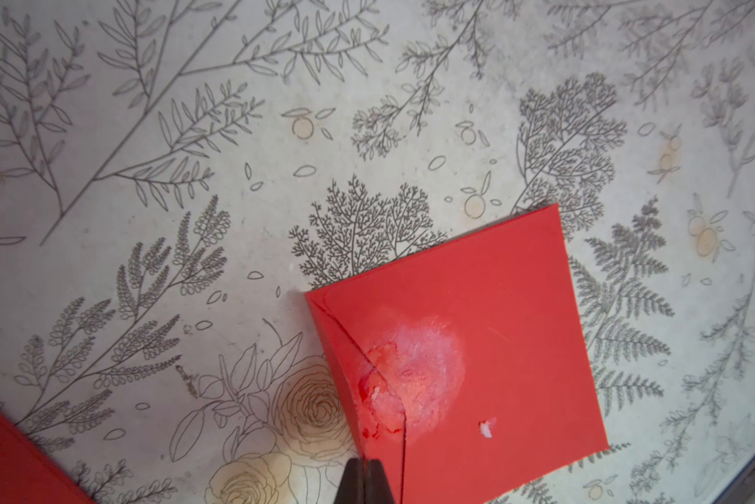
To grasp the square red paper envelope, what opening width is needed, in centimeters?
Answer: 10.8
